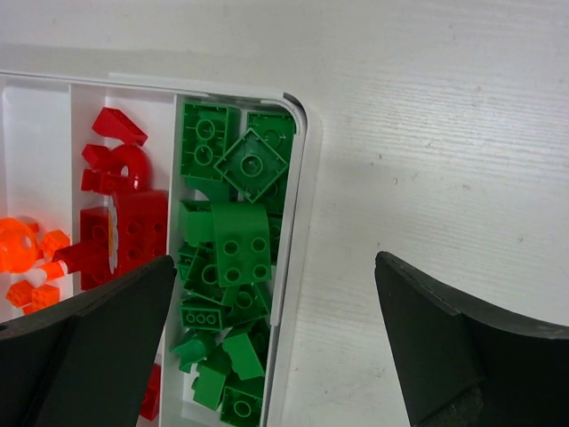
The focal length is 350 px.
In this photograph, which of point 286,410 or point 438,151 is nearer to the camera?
point 438,151

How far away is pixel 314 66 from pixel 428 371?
0.20 meters

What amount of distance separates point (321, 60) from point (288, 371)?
226mm

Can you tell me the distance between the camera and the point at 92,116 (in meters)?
0.25

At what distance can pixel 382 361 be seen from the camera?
25.2cm

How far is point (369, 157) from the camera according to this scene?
0.758 feet

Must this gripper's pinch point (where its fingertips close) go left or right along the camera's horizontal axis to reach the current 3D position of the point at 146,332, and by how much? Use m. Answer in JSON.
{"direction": "left", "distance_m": 0.043}

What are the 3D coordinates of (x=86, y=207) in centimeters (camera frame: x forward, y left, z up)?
(26.0, 14.9, 0.6)

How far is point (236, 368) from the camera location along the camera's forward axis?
235 millimetres

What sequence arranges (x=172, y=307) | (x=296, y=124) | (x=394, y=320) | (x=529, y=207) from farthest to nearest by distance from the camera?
(x=172, y=307) → (x=529, y=207) → (x=296, y=124) → (x=394, y=320)

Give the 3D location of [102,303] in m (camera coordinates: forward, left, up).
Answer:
(0.093, 0.049, -0.023)

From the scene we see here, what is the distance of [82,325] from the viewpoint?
83 millimetres

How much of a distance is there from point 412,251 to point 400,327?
128mm

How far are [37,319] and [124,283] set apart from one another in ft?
0.09

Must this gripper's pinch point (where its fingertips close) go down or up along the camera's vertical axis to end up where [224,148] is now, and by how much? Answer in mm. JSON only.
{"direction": "up", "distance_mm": 61}

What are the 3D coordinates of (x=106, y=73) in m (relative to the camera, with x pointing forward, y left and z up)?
(0.265, 0.137, 0.109)

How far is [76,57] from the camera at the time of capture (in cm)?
26.9

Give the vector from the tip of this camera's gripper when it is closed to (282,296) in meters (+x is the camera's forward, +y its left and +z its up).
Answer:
(0.062, -0.003, -0.029)

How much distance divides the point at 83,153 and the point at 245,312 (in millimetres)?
161

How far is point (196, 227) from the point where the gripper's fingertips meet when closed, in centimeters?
8.2

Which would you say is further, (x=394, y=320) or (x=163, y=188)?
(x=163, y=188)

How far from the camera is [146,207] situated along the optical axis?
230 mm

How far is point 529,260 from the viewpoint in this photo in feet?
0.72

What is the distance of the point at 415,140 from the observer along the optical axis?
0.22 metres

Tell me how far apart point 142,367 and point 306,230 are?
15.0 cm

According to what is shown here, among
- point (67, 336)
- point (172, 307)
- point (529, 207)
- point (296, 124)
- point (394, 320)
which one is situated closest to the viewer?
point (67, 336)

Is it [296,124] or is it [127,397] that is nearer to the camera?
[127,397]
